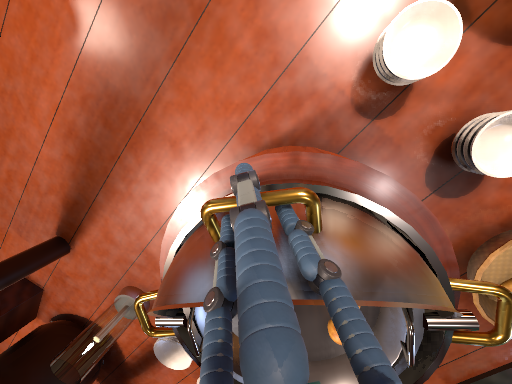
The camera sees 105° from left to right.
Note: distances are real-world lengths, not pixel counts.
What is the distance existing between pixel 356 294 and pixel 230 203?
123 mm

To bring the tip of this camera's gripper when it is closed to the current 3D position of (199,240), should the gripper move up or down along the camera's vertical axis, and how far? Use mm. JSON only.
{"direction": "down", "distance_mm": 42}

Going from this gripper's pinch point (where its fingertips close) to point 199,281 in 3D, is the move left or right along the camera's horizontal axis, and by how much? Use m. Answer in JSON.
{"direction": "left", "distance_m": 0.051}

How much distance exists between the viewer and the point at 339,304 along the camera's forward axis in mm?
103

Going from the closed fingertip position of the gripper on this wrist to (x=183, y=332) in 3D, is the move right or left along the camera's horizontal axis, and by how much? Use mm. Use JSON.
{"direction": "left", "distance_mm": 133}

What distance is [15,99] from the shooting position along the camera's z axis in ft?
1.91

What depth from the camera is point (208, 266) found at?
188mm

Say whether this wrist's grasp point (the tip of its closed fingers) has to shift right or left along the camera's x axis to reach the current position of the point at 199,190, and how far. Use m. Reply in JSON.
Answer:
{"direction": "left", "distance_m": 0.091}

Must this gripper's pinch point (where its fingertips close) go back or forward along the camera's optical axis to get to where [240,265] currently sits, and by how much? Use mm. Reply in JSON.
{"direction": "back", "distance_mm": 111}

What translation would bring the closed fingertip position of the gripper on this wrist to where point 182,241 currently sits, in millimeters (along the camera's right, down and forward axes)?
(-113, 63, 134)

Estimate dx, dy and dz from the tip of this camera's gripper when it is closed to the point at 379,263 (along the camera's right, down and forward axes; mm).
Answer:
(108, 48, -5)

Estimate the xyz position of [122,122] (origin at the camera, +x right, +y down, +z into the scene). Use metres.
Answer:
(-0.367, -0.191, 0.543)

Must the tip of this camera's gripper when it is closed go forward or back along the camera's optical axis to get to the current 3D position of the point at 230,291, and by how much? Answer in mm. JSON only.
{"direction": "back", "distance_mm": 53}

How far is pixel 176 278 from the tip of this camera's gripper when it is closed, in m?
0.12

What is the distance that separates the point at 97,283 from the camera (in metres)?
0.73

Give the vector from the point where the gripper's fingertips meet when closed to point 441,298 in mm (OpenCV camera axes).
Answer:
(172, 83, 5)

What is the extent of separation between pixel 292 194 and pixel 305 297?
79 mm

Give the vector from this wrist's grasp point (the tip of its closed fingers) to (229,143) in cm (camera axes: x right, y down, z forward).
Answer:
(-6.6, -13.9, 33.2)

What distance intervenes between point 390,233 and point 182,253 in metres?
0.24

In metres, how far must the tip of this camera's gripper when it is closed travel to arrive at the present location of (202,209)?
0.05
